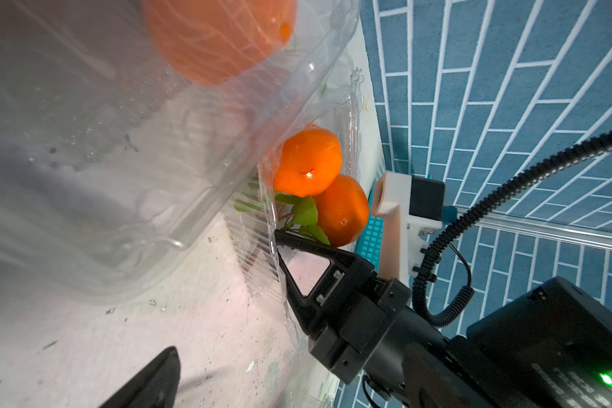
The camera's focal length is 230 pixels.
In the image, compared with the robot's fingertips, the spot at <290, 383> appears lower.
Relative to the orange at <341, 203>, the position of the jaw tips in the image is lower.
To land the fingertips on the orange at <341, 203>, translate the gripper 39 millimeters to the right, 15 millimeters up and 106 millimeters forward.
